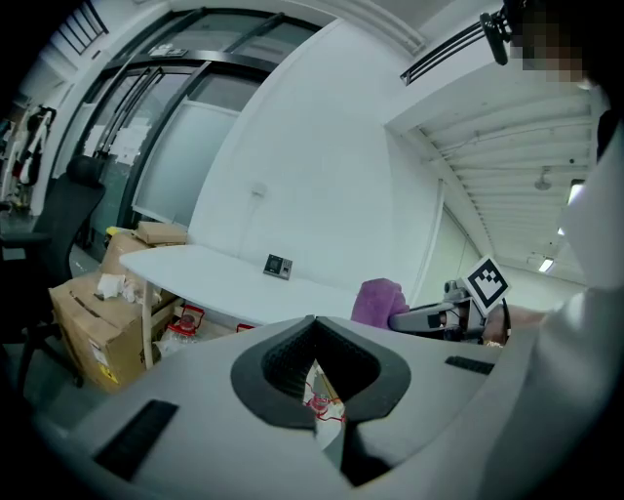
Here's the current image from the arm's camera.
**Question:** When you look at this picture and think about how far things are from the camera, which would you say is nearer, point (385, 121) or point (433, 267)? Format: JSON
**Answer:** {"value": "point (385, 121)"}

**Question:** camera to point (265, 208) distance pls
Answer in metres. Format: JSON
**Answer:** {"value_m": 0.984}

**Question:** I want to know how far point (183, 175) is from the camera. Answer in metres. Format: JSON
**Answer:** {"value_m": 1.017}

**Question:** Checking: how far is point (433, 267) from point (230, 230)? Answer in metres. Format: JSON
**Answer:** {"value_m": 2.721}

**Question:** Calculate the distance from point (265, 208) to point (294, 184). Answer in metres. Format: JSON
**Answer:** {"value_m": 0.278}

